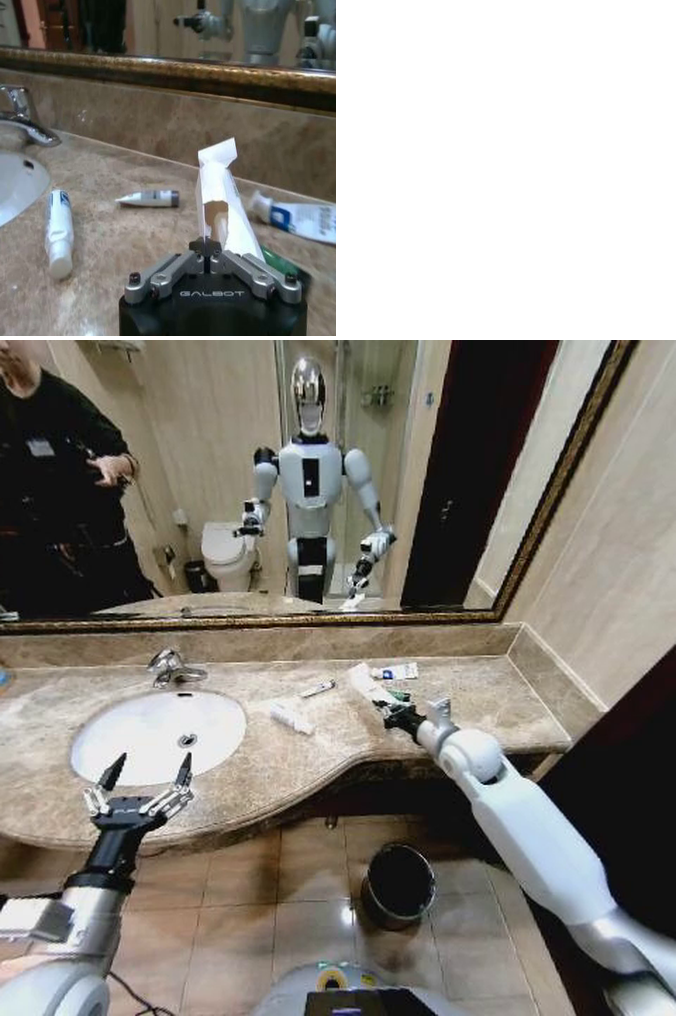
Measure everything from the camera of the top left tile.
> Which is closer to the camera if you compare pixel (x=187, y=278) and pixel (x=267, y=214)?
Pixel (x=187, y=278)
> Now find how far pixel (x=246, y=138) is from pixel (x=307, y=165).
12.2 centimeters
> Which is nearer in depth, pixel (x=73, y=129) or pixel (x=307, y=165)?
Pixel (x=307, y=165)
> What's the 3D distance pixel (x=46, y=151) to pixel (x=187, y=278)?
60.5 centimeters
